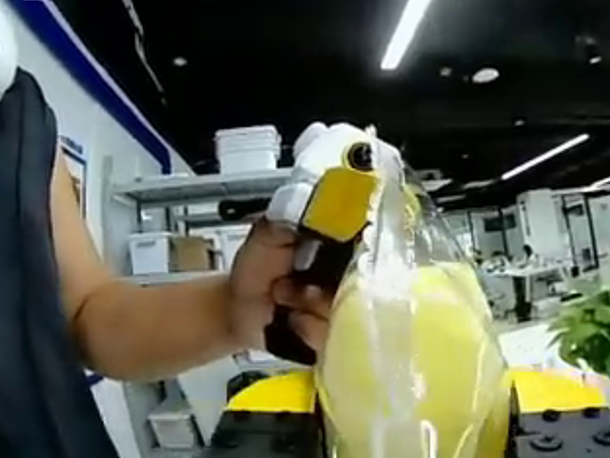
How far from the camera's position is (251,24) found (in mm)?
2608

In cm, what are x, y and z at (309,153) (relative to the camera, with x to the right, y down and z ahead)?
(0.3, -5.1, 27.8)

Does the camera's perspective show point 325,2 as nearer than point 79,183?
No

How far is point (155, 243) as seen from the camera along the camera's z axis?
234.0 cm

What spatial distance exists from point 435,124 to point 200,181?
8.205ft

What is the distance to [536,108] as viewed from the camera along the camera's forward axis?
3.65m

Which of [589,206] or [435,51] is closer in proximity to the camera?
[435,51]

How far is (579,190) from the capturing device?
4.98m

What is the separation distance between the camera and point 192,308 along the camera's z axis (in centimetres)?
33.7

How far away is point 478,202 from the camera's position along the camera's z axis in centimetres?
593.2

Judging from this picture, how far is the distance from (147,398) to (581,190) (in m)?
5.87

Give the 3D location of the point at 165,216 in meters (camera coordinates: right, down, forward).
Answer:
(-1.262, -0.090, 3.543)

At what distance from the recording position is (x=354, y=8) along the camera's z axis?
246.0cm

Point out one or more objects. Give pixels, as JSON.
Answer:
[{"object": "yellow silicone block", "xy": [413, 366]}]

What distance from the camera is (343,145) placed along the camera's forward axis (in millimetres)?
275

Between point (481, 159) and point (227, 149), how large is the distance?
13.394 feet

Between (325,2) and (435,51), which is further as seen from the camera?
(435,51)

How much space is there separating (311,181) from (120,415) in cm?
240.0
